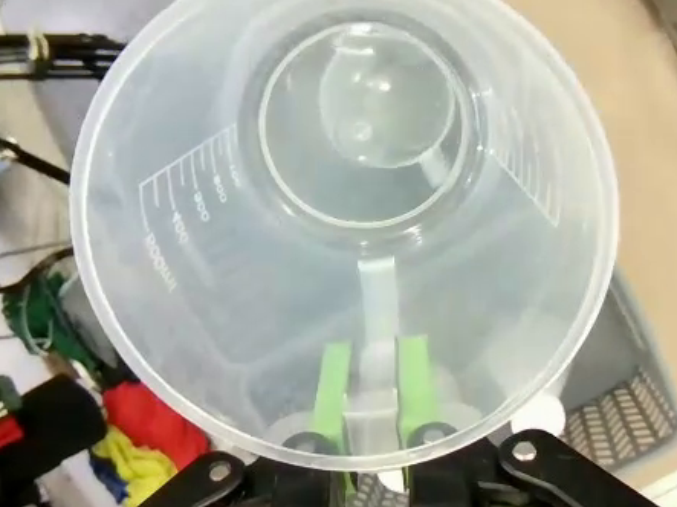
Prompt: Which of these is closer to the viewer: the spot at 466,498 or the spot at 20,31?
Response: The spot at 466,498.

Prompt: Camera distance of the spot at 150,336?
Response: 100 mm.

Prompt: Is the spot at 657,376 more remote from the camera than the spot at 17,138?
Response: No.

